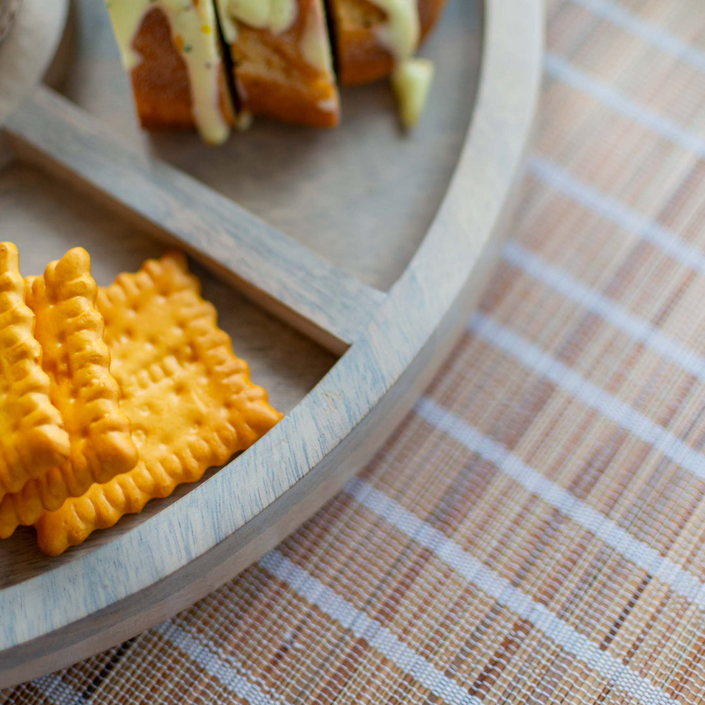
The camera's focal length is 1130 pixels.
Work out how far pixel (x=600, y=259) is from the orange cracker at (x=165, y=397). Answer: about 4.0 in
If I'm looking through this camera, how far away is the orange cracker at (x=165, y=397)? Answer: about 8.1 in
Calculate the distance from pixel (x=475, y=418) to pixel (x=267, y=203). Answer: about 2.4 in
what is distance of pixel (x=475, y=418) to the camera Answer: about 9.1 in
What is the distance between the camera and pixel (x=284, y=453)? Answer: about 7.9 in
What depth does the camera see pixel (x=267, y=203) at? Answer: about 9.2 in
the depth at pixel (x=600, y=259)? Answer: about 9.8 in
